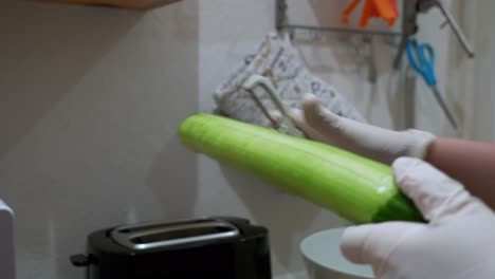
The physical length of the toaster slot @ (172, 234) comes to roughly 16.0 centimetres.
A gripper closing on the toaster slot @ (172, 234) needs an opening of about 2.9 centimetres.
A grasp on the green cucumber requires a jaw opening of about 5.6 centimetres.
